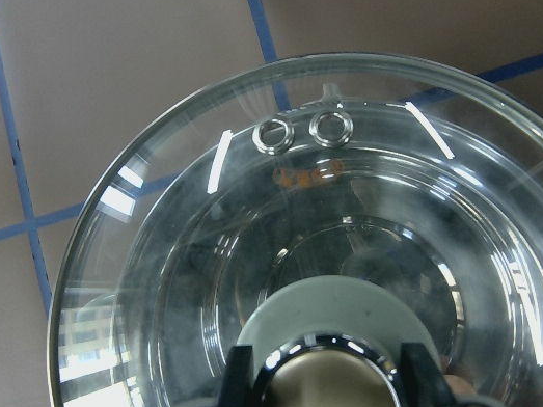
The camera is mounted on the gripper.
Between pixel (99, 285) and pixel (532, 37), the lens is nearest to pixel (99, 285).
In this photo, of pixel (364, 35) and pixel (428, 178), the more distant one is pixel (364, 35).
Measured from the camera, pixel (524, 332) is 9.3 in away.
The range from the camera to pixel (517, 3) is 13.0 in.
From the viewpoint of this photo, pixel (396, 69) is 8.6 in away.
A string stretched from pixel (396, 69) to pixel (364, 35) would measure 6.1 in.
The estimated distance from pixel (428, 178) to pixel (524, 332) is 3.6 in.
